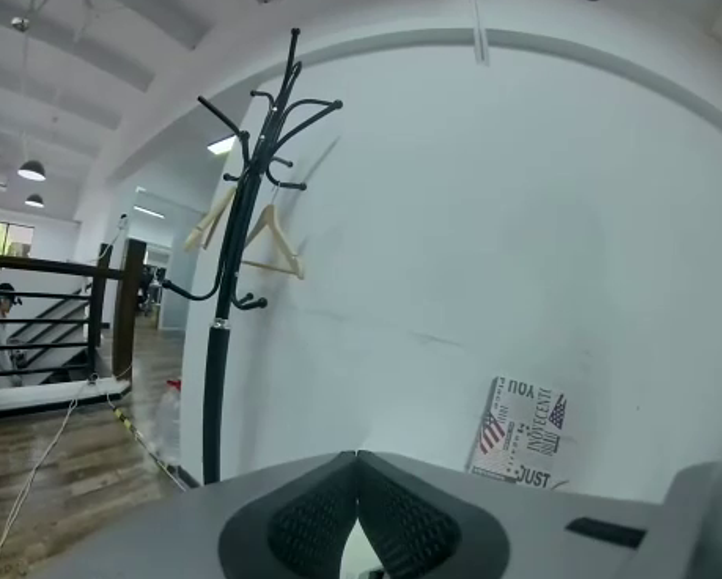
the depth at pixel (560,346)?
A: 813 mm B: 134 mm C: 245 mm D: 446 mm
-> D
Would you say pixel (361,181) is behind pixel (395,331), depth-wise, from the camera's view?
A: Yes B: No
-> A
Find the depth of the black coat stand seen at (239,244).
A: 522 mm B: 316 mm
-> A
Say whether pixel (291,189) sits closer to the lens than pixel (482,222) does.
A: No B: Yes
-> A
Distance of pixel (408,143) from the lens?
A: 4018 mm B: 1218 mm C: 671 mm D: 2212 mm
-> C
What is the depth value of pixel (159,263)?
A: 20365 mm B: 42971 mm C: 4574 mm D: 9652 mm
-> C
